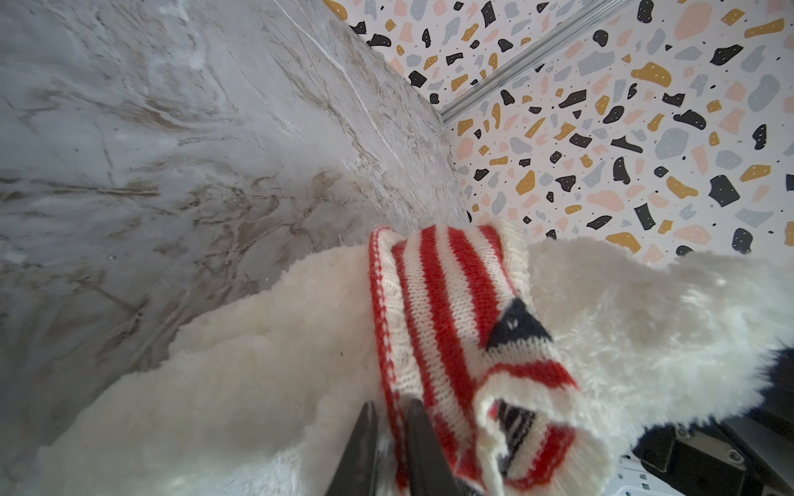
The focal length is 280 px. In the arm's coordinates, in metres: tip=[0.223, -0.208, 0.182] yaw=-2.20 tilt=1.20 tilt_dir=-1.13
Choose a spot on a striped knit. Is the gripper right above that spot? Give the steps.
Striped knit: pixel (467, 355)
Where the gripper would land: (389, 422)
Gap right in the picture ≈ 0.014 m
Gap up in the picture ≈ 0.019 m
Picture right, in the arm's axes = (cos(yaw), sin(yaw)) = (cos(-2.20), sin(-2.20)) = (-0.589, -0.808)
Picture up, in the arm's axes = (-sin(yaw), cos(yaw)) = (0.808, -0.589)
Move = gap right × picture right + gap up × picture up = 0.014 × (-0.589, -0.808) + 0.019 × (0.808, -0.589) = (0.007, -0.023) m
Target = tip + move = (0.223, -0.208) + (0.007, -0.023) = (0.230, -0.231) m
Length of the move = √(0.007² + (-0.023)²) = 0.024 m
Lined up (within 0.02 m)? 0.024 ≥ 0.02, so no
